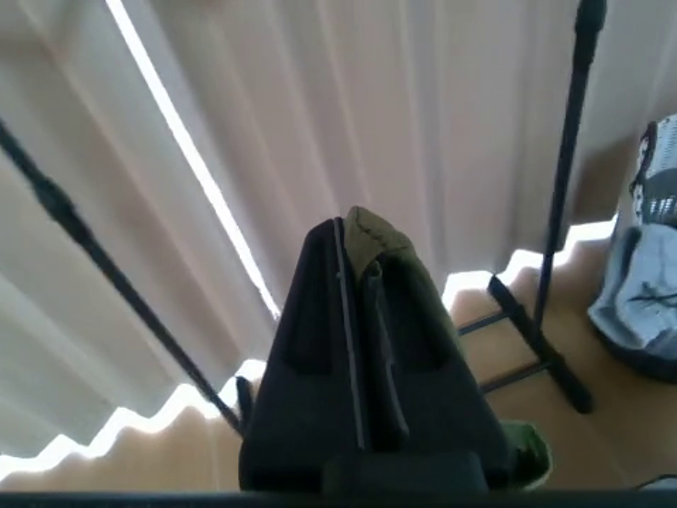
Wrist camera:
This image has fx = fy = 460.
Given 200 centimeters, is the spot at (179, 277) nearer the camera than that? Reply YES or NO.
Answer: YES
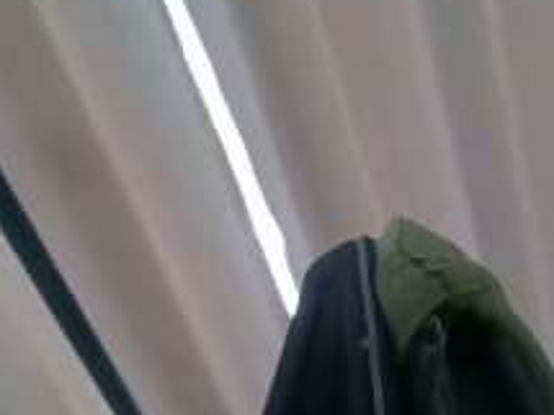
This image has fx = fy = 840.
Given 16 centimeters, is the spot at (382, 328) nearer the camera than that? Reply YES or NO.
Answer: YES
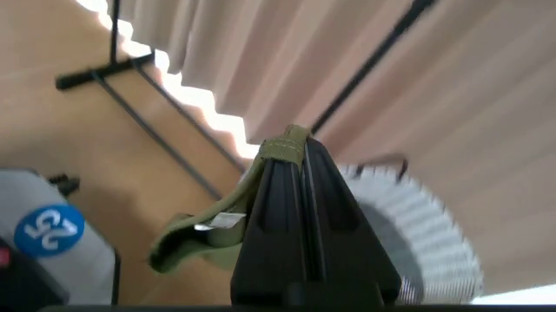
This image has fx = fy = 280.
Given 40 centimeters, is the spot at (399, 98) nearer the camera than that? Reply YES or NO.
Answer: NO
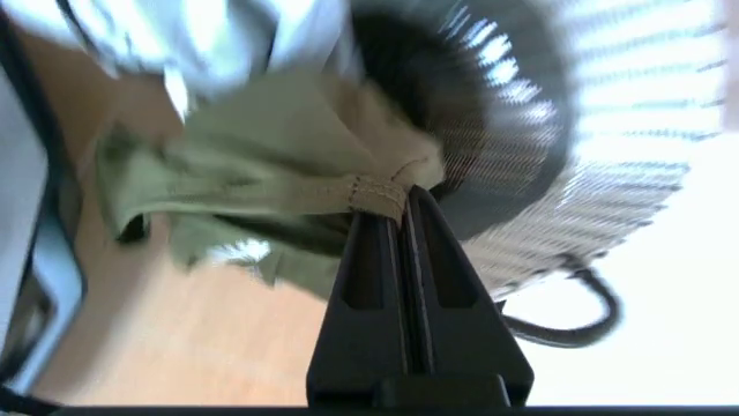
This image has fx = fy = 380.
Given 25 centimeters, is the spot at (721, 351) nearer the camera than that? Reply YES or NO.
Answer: NO
